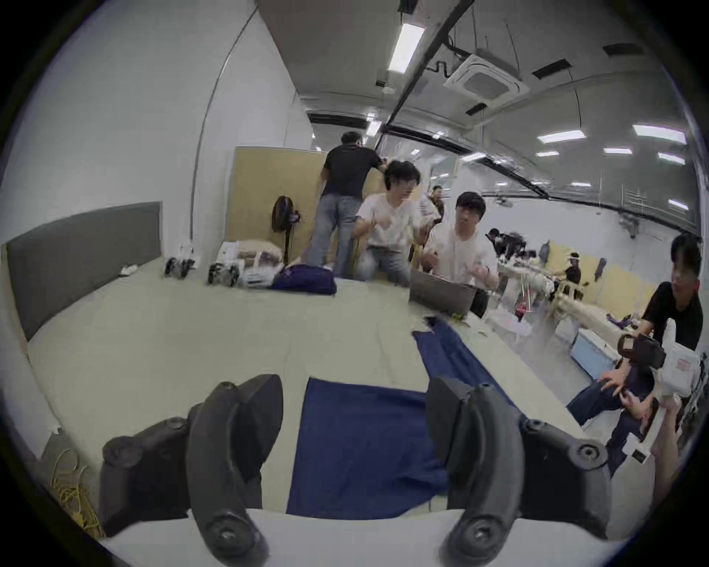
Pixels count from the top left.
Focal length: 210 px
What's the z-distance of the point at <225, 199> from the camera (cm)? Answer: 182.9 cm
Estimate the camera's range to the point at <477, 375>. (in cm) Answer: 54.4 cm
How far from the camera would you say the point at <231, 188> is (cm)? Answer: 179.4 cm
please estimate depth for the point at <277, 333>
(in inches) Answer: 24.1 in
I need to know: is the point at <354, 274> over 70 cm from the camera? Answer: yes
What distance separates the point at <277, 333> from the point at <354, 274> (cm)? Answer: 101.3 cm
